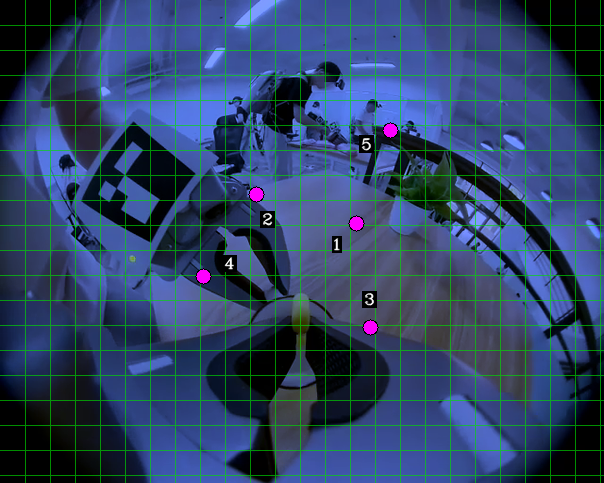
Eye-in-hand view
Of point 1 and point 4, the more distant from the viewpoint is point 1.
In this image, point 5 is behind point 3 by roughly 30.5 centimeters.
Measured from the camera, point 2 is 47.6 centimeters away.
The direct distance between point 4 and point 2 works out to 42.5 centimeters.
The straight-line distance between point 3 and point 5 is 80.1 centimeters.
